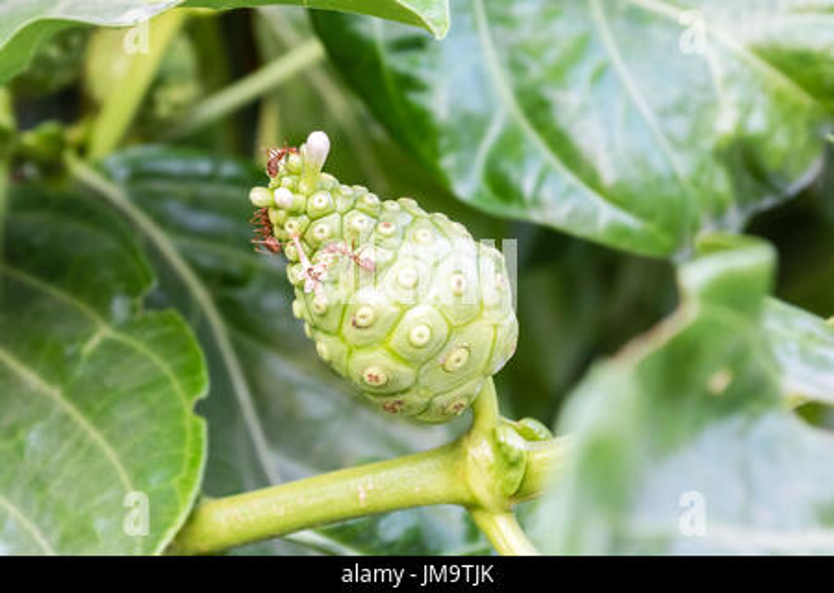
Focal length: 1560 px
In real life, the unripe green fruit at pixel 391,291 is about 4.3 cm long.
When the green stem at pixel 369,497 and the green leaf at pixel 267,356 are compared by distance to the camera, the closer is the green stem.
Measured in 3D, the distance from the unripe green fruit at pixel 391,291 to the green leaf at pixel 267,356 is 11.2 cm.
